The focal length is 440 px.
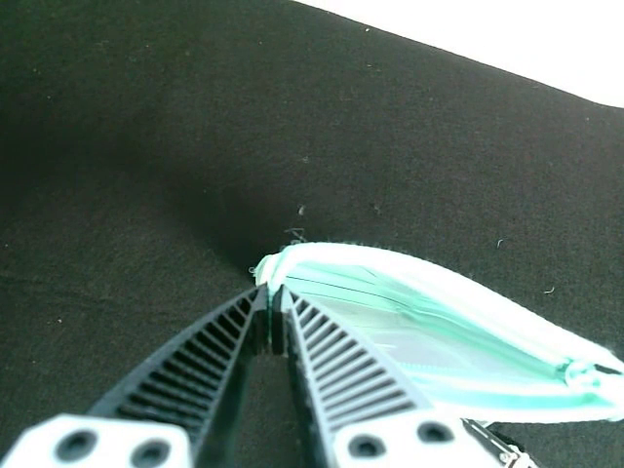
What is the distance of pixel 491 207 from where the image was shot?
33.0 cm

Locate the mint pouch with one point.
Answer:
[439,335]

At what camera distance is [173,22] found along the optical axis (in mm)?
319

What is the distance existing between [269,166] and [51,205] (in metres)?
0.14

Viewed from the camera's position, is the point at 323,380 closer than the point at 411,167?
Yes

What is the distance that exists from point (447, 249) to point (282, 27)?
20.7cm

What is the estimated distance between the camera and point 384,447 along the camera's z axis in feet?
0.24

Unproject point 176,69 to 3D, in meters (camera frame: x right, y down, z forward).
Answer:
(-0.096, -0.115, 0.314)

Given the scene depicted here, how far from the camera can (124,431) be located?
72 mm

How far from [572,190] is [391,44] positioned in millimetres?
180

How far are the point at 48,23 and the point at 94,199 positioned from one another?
0.13 metres

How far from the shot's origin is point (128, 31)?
1.028 feet

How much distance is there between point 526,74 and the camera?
13.89 inches

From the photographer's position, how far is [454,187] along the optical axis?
330 millimetres

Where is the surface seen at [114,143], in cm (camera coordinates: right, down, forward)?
(-13.2, -5.9, 29.6)

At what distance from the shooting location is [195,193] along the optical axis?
0.974 ft
